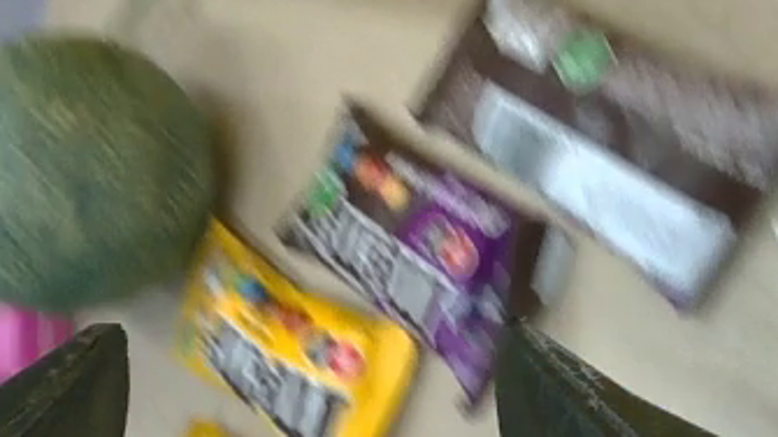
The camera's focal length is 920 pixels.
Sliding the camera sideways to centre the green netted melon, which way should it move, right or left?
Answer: Left
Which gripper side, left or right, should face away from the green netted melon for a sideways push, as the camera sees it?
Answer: Right
